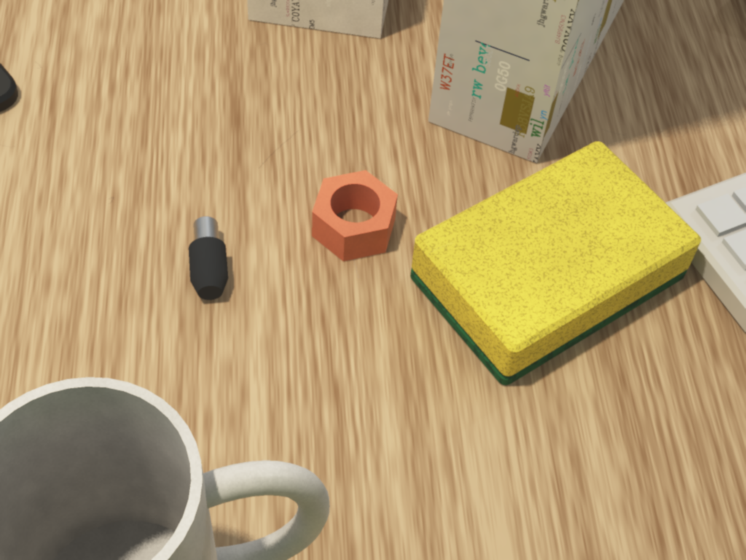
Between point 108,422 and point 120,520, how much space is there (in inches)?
2.86

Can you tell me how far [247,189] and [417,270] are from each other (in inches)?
3.44

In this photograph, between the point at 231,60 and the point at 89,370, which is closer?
the point at 89,370

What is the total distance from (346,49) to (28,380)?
22.2cm

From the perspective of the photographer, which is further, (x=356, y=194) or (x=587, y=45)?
(x=587, y=45)

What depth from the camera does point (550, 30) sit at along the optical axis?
44.7 centimetres

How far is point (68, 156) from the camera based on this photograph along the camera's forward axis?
496 millimetres

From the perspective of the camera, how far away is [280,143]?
1.663ft

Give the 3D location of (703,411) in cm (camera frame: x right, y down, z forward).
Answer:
(12.8, 5.1, 43.7)

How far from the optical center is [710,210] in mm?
474

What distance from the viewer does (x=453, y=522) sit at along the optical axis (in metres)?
0.41

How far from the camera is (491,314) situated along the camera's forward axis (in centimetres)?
42.5

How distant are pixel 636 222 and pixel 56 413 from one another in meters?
0.24

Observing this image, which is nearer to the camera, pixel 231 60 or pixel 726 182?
pixel 726 182

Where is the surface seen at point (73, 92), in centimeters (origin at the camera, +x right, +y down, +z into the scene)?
(-13.8, -8.6, 51.9)

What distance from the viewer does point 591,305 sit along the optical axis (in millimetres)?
432

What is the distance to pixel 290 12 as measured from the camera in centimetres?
54.3
